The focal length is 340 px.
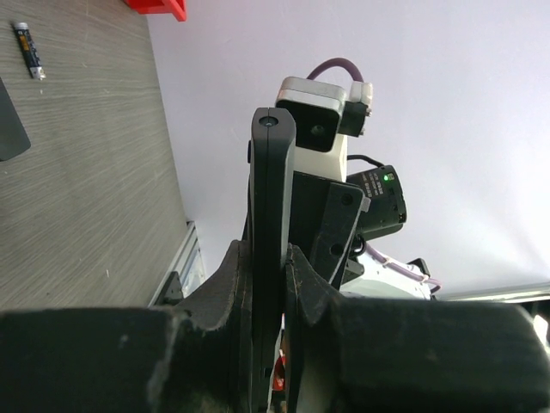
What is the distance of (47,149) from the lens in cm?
29.3

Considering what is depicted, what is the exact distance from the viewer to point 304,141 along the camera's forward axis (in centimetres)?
23.0

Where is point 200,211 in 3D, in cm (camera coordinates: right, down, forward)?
(-17.0, 0.7, 76.3)

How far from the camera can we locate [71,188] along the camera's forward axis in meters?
0.323

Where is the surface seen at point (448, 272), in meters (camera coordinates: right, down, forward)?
(0.442, 0.164, 0.859)

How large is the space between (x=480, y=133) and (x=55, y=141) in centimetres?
80.0

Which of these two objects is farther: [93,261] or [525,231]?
[525,231]

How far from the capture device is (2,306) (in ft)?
0.746

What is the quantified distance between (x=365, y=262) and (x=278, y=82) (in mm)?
442

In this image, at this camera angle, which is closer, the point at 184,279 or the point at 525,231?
the point at 184,279

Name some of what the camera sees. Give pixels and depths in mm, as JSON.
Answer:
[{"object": "battery", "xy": [27, 49], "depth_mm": 271}, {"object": "remote control", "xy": [272, 172], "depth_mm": 93}]

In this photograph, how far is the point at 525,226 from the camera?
828mm

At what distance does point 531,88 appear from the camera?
71.9cm

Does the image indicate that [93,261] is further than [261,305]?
Yes

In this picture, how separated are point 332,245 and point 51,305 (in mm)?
238

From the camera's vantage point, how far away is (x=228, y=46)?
0.657 meters

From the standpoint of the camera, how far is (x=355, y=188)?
21.3cm

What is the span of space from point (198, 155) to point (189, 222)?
0.157 m
